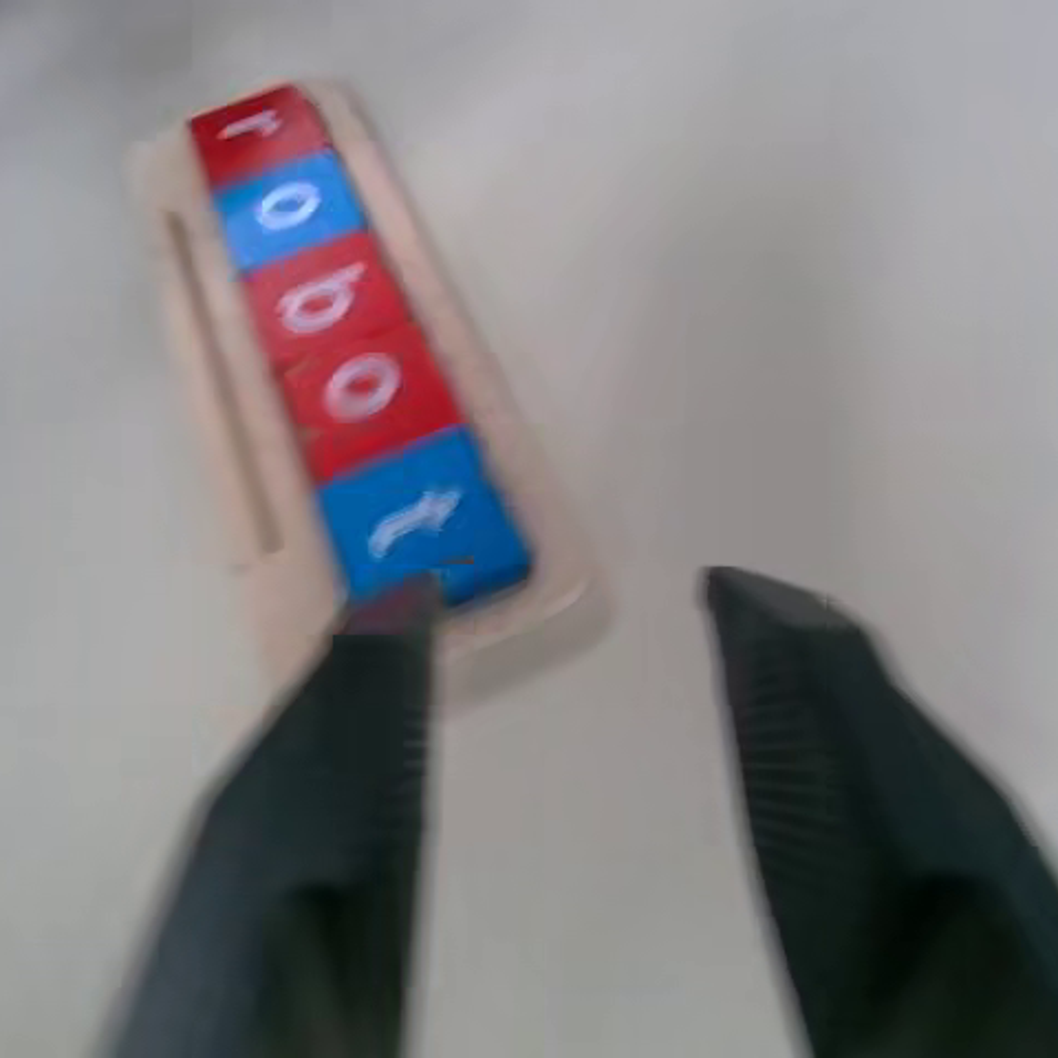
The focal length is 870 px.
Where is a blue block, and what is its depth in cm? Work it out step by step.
Pixel: (424, 508)
Opposite edges: (342, 567), (499, 497)
Apparent span = √((499 − 342)² + (567 − 497)²) = 172 px
True span ≈ 3.0 cm
Depth = focal length × true span ÷ apparent span = 870 × 3.0 ÷ 172 = 15.2 cm
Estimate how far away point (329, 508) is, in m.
0.16
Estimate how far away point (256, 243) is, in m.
0.19
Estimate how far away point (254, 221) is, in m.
0.20
